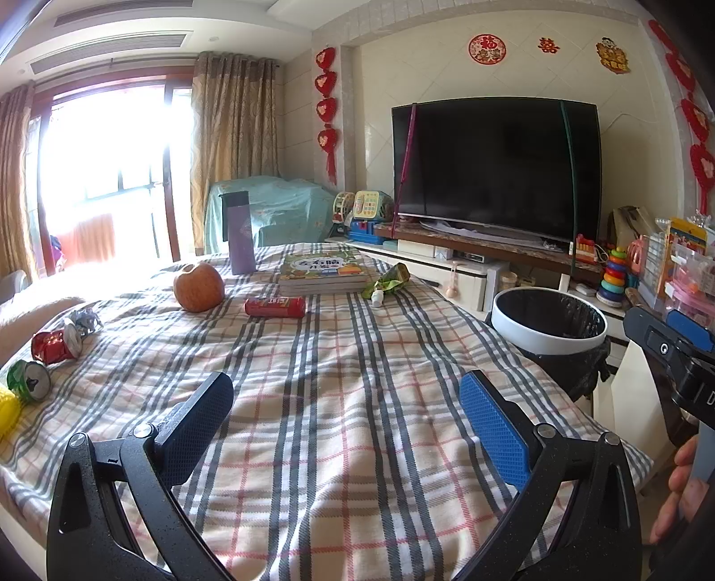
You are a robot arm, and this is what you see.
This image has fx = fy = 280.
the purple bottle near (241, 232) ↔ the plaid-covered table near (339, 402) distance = 47.9 cm.
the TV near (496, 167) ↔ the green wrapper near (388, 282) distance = 116.0 cm.
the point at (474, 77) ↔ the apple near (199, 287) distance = 180.8 cm.
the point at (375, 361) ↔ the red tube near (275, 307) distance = 17.7 cm.
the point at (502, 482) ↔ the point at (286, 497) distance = 15.4 cm.
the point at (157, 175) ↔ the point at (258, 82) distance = 198.1 cm.
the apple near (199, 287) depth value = 41.9 cm.
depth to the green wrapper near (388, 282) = 45.6 cm.
